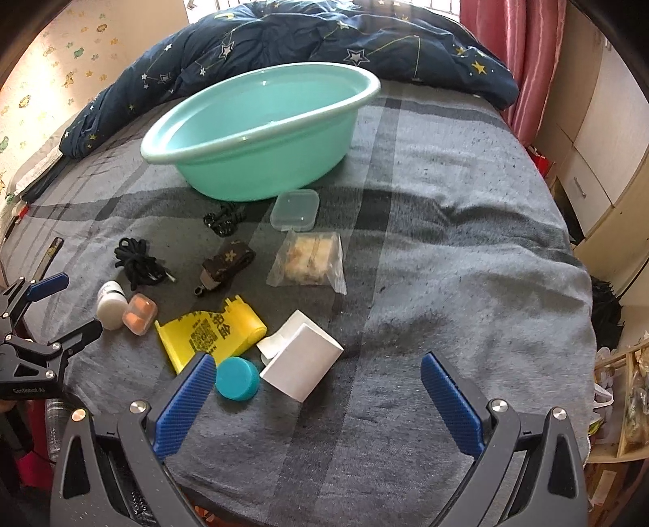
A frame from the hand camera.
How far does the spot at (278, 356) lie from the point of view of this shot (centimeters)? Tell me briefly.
Depth: 12.9 centimetres.
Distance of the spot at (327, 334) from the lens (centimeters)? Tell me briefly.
Close to 16.4 centimetres.
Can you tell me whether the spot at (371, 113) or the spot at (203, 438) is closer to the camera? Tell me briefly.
It's the spot at (203, 438).
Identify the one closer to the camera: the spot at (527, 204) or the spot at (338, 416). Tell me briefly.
Going with the spot at (338, 416).
